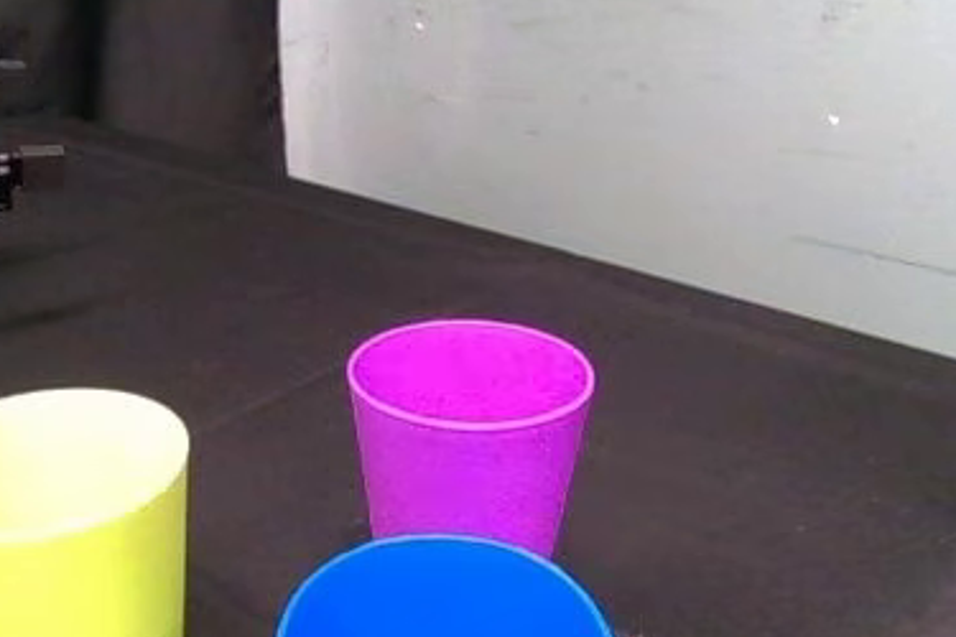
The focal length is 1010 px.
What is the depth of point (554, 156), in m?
0.88
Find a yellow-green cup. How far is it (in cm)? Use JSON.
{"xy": [39, 503], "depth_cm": 25.0}
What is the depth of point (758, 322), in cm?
49.0
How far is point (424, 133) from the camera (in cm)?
97.4
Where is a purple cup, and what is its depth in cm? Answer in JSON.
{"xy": [467, 477], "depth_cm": 24.5}
